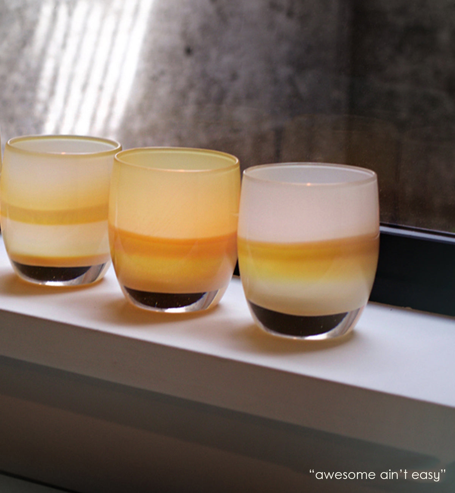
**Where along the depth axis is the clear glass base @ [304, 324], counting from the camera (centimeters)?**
Roughly 43.2 centimeters

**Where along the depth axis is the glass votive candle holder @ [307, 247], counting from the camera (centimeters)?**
Roughly 41.3 centimeters

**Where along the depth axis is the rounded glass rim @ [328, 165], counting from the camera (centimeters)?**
Roughly 45.0 centimeters

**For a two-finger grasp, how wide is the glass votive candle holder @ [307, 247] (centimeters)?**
Roughly 6.2 centimeters

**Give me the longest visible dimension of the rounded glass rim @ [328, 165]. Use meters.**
Roughly 0.062 meters

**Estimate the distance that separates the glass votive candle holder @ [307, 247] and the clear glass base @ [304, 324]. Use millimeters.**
Roughly 40 millimeters

